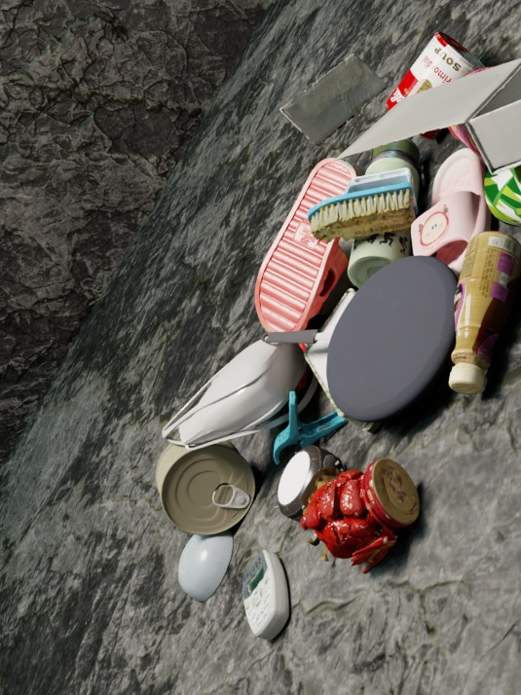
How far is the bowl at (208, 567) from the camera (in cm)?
123.5
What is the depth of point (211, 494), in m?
1.196
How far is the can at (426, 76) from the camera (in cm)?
121.6
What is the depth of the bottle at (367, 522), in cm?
89.0
